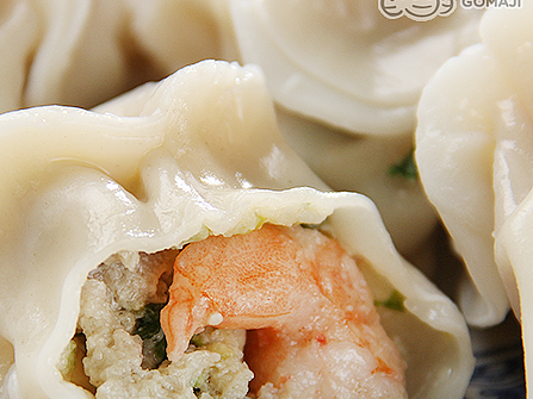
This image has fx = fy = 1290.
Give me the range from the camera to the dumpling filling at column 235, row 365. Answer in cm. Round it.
The depth is 11 centimetres.

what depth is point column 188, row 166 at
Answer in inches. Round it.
Close to 5 inches.

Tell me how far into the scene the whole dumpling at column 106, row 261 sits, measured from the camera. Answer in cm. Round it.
About 11 centimetres from the camera.

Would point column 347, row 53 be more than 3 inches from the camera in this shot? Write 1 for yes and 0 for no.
1

